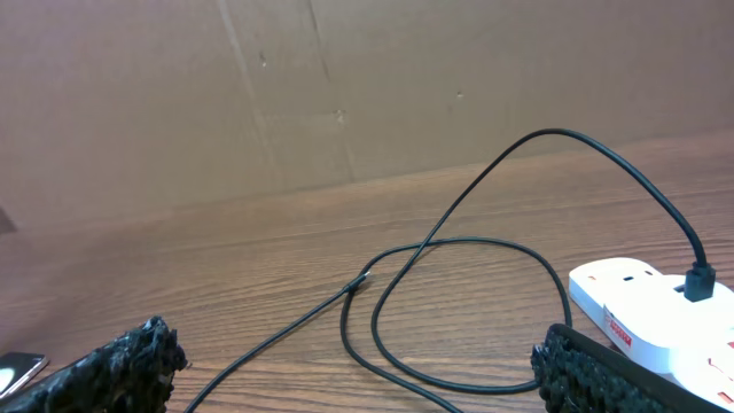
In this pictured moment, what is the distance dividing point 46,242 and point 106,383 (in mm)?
903

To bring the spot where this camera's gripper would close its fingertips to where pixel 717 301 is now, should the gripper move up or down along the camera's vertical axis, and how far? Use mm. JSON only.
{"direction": "down", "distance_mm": 21}

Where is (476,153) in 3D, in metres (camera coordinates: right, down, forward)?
(0.180, -0.082, 0.593)

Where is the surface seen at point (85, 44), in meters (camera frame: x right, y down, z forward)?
(-0.473, -0.273, 0.627)

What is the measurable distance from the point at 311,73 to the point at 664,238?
19.57 inches

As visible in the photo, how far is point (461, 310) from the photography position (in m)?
0.332

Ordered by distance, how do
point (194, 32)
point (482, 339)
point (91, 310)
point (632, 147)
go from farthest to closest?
point (194, 32) → point (632, 147) → point (91, 310) → point (482, 339)

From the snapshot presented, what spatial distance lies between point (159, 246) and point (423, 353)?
0.487m

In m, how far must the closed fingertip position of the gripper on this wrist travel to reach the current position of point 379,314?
0.266

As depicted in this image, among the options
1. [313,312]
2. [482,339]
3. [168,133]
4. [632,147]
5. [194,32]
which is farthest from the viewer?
[168,133]

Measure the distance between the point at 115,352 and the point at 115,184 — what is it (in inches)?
32.06

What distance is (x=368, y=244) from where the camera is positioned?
18.14 inches

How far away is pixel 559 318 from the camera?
301mm

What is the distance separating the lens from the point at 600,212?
409mm

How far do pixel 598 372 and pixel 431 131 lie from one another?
0.541 metres

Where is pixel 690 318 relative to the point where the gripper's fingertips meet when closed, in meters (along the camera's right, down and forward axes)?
(0.187, 0.030, 0.116)

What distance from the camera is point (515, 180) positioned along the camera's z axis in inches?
20.45

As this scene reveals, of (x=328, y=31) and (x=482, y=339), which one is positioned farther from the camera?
(x=328, y=31)

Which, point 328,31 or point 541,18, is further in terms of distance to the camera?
point 328,31

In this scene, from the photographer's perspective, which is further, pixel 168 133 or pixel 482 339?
pixel 168 133

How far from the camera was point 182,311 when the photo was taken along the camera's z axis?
429mm

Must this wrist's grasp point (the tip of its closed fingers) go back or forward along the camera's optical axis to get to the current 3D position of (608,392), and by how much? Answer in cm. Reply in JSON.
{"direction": "back", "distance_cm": 2.3}

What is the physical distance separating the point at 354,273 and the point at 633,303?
258 millimetres

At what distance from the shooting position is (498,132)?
1.880 ft

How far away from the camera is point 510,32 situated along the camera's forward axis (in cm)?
51.1

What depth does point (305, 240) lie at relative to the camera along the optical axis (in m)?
0.509

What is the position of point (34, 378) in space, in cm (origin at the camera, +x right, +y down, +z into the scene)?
(-34.3, 18.1, 38.5)
